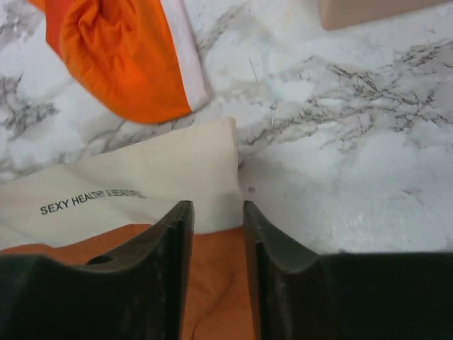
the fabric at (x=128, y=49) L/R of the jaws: Left.
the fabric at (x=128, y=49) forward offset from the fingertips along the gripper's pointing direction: 14.7 centimetres.
